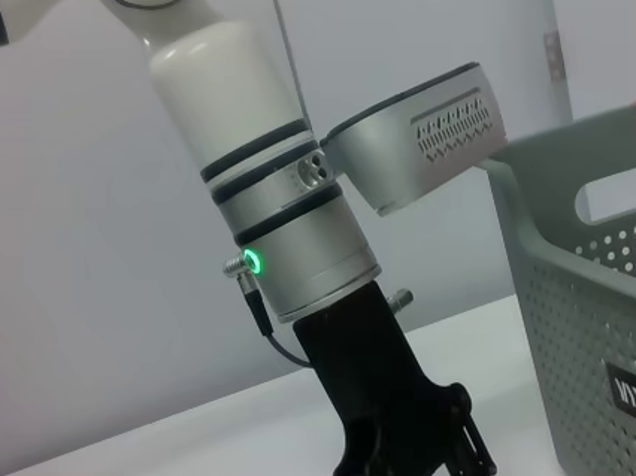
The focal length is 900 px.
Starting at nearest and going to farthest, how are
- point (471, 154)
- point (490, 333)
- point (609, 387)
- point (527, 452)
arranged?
point (609, 387), point (471, 154), point (527, 452), point (490, 333)

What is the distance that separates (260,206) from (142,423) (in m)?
0.48

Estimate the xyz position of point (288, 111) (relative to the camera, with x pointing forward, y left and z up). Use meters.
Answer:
(0.459, 0.015, 0.064)

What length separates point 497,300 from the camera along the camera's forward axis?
0.87 meters

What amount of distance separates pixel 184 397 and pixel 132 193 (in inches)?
7.93

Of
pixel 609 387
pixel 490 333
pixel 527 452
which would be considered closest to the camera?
pixel 609 387

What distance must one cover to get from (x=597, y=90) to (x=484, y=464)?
1.525 feet

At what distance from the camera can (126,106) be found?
0.81 m

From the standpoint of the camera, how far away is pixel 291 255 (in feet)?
1.46

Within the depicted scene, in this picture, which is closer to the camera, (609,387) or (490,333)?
(609,387)

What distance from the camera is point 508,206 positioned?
452 millimetres

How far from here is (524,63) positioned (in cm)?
86.4

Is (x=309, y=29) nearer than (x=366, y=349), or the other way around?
(x=366, y=349)

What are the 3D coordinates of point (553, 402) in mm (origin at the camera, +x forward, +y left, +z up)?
(503, -132, -92)

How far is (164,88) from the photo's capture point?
458 mm

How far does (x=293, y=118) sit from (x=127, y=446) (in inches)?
17.17

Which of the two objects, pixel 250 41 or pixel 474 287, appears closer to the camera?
pixel 250 41

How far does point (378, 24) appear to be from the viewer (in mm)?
841

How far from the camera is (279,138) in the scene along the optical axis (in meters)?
0.45

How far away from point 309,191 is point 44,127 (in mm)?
431

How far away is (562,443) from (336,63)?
0.45m

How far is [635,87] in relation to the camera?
0.80 meters

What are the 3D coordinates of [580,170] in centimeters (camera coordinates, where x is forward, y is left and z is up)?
(54.0, -15.7, 4.0)
